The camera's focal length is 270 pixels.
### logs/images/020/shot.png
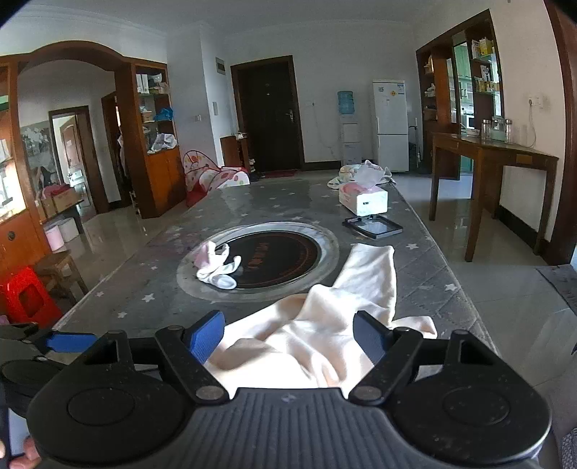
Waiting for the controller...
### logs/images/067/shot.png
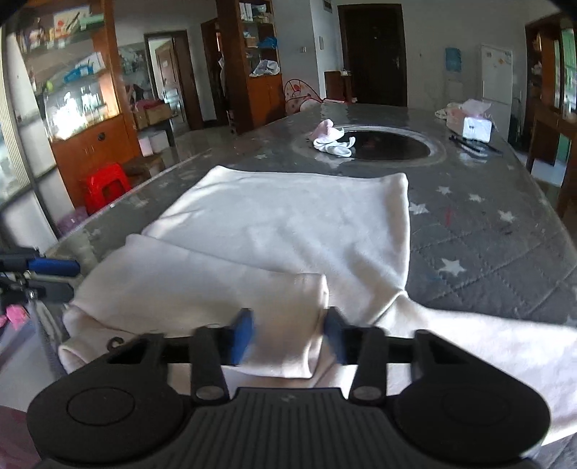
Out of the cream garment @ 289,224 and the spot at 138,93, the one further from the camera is the spot at 138,93.
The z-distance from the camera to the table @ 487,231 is 0.227 meters.
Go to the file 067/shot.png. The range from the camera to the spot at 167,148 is 3.615 meters.
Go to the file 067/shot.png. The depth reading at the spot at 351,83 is 3.800 meters.
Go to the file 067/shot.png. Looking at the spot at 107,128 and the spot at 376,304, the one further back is the spot at 107,128.
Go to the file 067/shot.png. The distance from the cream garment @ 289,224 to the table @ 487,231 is 0.214 meters.
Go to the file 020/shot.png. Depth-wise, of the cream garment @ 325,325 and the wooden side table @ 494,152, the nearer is the cream garment.
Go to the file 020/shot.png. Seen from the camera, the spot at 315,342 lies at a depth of 0.255 meters.
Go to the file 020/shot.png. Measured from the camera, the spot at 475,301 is 1.189 meters away.
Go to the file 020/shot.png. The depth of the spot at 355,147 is 3.950 meters.
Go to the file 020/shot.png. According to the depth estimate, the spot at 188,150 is 3.519 meters from the camera.
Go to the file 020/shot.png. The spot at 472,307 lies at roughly 0.301 meters from the camera.
